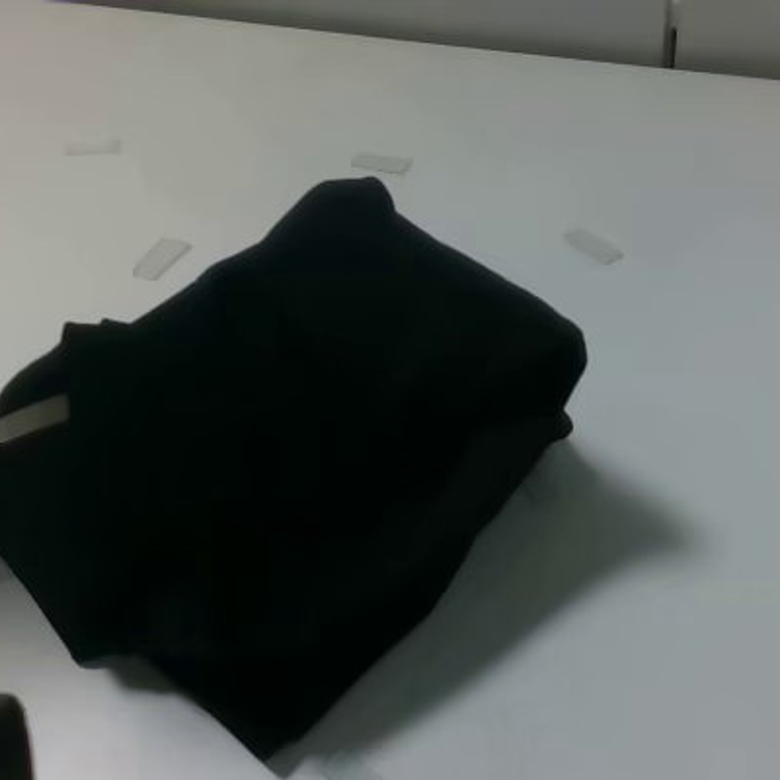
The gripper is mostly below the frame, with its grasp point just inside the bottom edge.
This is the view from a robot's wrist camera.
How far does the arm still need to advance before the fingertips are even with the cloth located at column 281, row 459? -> 32.2 centimetres
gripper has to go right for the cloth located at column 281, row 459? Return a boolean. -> false
